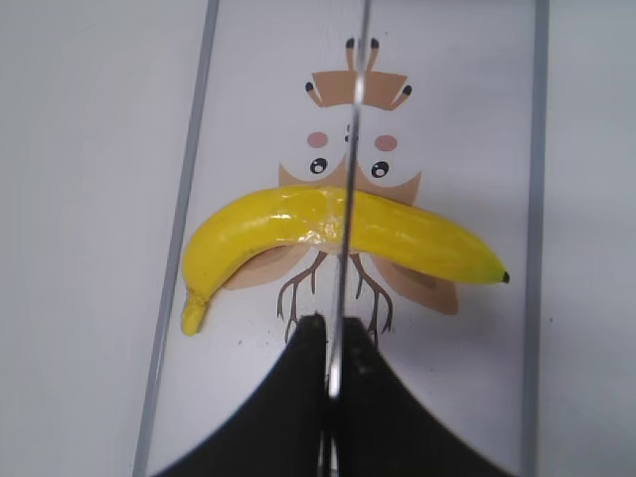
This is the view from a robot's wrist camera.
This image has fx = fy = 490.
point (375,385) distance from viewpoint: 0.085m.
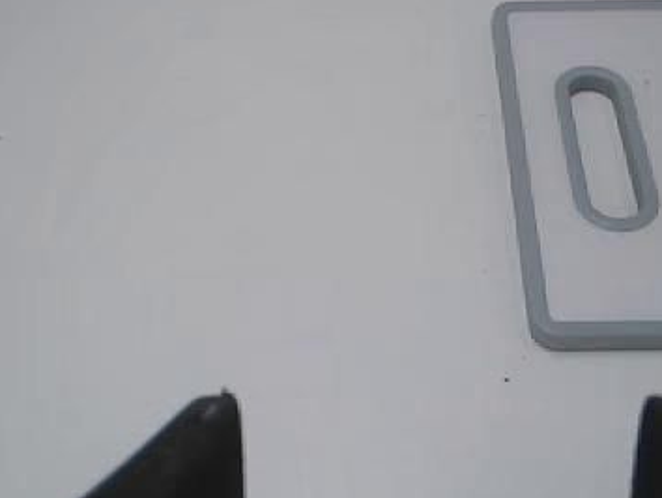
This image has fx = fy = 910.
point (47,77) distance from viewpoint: 0.508m.
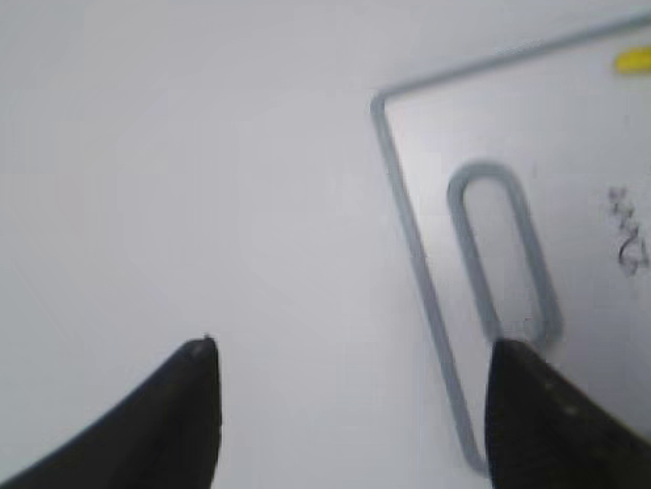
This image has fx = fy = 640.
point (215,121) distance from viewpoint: 0.394m.
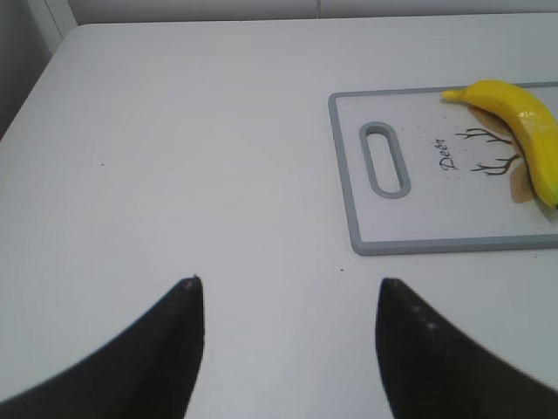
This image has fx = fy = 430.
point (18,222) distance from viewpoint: 0.424m.
